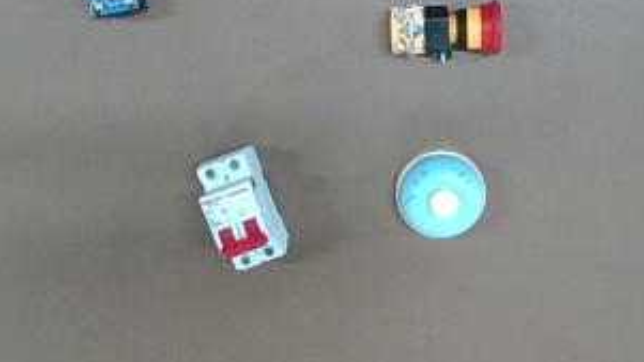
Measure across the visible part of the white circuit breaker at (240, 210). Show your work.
Physical span ≈ 7.6 cm
Edges: (219, 156), (260, 262)
Span in pixels = sqrt((260 - 219)^2 + (262 - 156)^2) = 114 px
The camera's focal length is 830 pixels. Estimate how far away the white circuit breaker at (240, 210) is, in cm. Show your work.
Depth = focal length * physical span / span in pixels = 830 * 7.6 / 114 = 55.3 cm
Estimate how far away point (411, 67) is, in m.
0.596
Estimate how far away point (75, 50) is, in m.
0.596
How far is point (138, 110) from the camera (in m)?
0.600
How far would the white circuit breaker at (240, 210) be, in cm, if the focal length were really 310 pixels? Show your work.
Depth = focal length * physical span / span in pixels = 310 * 7.6 / 114 = 20.7 cm
